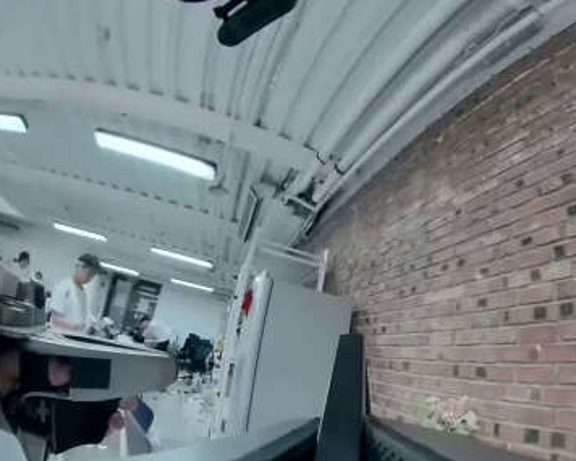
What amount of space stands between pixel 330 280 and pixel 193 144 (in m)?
2.134

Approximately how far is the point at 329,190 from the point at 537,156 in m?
1.694

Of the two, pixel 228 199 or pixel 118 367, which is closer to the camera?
pixel 118 367

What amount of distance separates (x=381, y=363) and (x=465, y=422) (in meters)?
0.620

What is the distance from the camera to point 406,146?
5.376 ft

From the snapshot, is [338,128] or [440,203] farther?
[338,128]

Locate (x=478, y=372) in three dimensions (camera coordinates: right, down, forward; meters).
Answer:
(0.613, 0.443, 0.545)

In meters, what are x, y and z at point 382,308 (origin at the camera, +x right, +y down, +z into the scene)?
(0.513, 0.415, 1.213)

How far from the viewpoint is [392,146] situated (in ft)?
5.715

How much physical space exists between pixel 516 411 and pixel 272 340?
1.097m

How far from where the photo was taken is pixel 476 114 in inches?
41.01

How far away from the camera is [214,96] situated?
2.179 metres

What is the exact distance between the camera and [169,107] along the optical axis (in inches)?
88.90

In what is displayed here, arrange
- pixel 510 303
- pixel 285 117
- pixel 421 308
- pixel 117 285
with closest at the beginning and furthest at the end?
pixel 510 303 → pixel 421 308 → pixel 285 117 → pixel 117 285

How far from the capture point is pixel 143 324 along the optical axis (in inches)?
191.86

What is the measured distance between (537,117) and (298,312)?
1.470 meters

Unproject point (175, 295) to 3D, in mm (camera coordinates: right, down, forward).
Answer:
(-2480, 1297, 5121)

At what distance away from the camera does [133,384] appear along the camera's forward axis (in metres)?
0.133

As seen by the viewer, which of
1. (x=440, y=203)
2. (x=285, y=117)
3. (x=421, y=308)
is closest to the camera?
(x=421, y=308)

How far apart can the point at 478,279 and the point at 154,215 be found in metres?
4.838

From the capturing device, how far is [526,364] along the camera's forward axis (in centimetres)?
41.0

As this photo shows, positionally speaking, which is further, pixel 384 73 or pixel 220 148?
pixel 220 148

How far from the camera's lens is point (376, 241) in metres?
1.555
